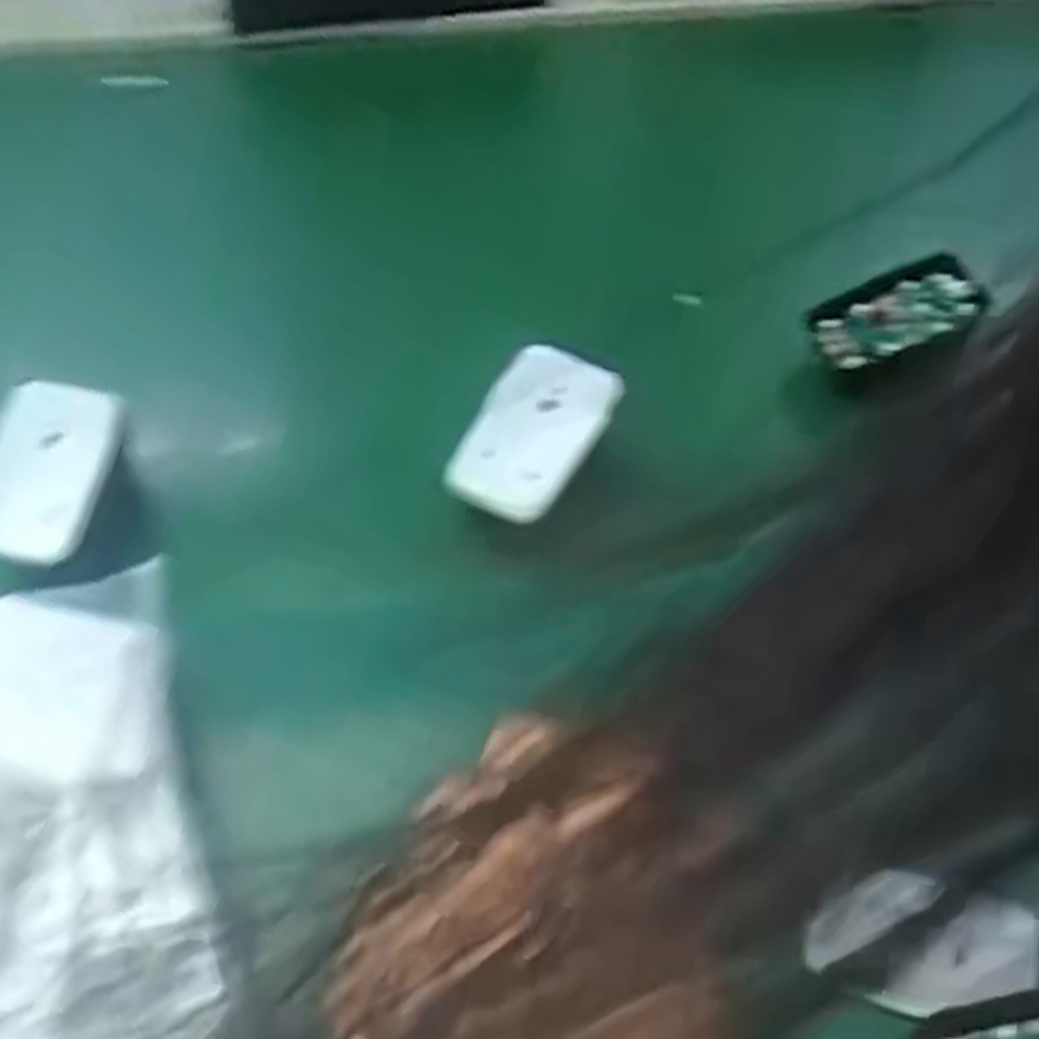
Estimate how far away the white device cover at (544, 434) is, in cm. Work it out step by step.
Endpoints: (578, 357), (487, 513)
True size ~ 6.9 cm
Size in pixels = sqrt((578 - 487)**2 + (513 - 357)**2) = 181 px
Focal length ~ 1110 px
Distance from the camera = focal length * true size / size in pixels = 1110 * 6.9 / 181 = 42.3 cm
